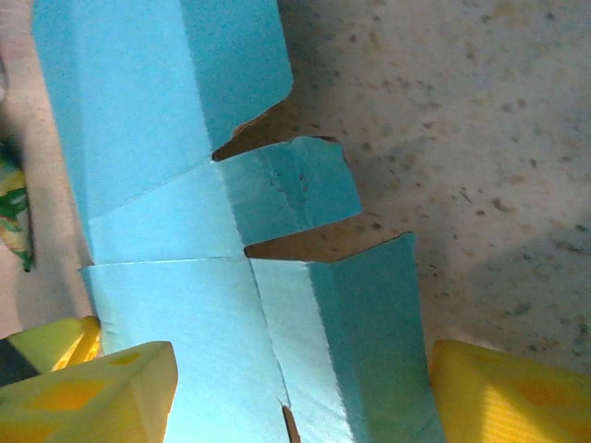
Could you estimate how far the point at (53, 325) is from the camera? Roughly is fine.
10 inches
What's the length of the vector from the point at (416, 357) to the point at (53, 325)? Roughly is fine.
10 inches
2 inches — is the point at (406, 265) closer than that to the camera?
no
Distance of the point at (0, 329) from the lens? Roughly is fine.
25 inches
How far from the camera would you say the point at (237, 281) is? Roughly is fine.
4 inches
